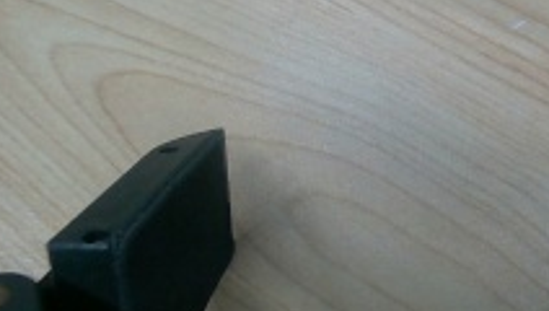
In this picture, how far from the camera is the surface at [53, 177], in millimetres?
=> 129 mm.
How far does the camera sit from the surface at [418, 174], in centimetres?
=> 11.3 cm.
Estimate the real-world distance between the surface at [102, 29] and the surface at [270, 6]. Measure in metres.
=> 0.040 m.
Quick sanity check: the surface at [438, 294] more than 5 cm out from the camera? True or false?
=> True.
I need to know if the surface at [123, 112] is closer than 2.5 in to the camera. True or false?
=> False.
